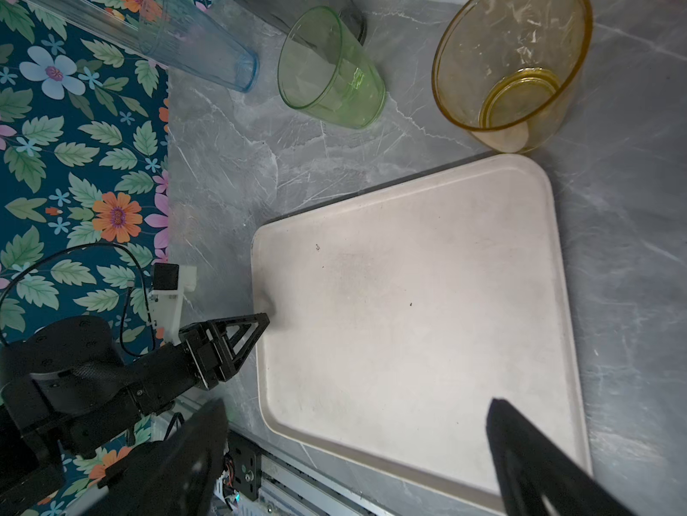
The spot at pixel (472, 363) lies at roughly 10 inches from the camera.
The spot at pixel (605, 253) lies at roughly 8 inches from the camera.
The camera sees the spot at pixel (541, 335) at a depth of 9 inches.
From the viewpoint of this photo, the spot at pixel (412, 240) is 11 inches away.
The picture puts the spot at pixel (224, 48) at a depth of 16 inches.
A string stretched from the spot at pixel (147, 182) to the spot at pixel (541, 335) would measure 32 inches.
